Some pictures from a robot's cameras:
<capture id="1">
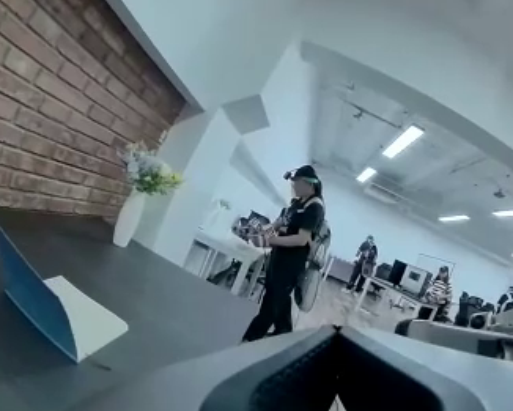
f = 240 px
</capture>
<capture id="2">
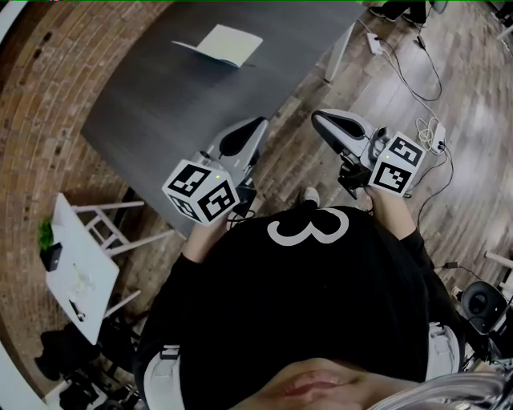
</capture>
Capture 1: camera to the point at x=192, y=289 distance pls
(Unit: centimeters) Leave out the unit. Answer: 79.6
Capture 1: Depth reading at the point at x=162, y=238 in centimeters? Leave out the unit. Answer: 126.3
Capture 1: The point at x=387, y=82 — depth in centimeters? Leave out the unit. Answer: 121.4
